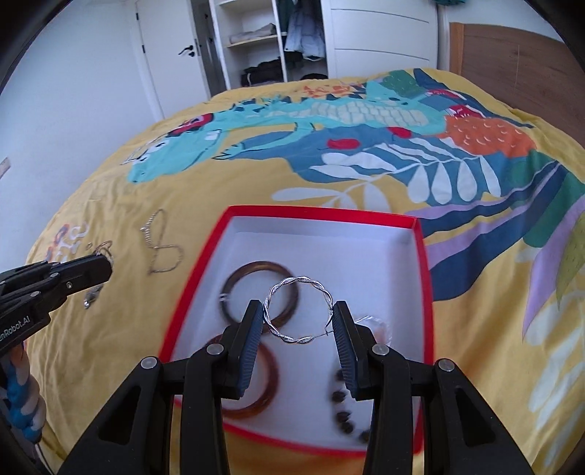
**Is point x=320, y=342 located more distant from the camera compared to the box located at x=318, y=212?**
no

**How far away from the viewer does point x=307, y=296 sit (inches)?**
8.1 inches

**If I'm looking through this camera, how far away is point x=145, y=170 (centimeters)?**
47.0 centimeters

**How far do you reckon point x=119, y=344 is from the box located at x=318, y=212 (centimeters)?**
27.2 centimeters

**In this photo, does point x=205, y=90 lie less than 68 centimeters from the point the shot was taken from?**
no

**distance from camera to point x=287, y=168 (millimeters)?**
335 millimeters

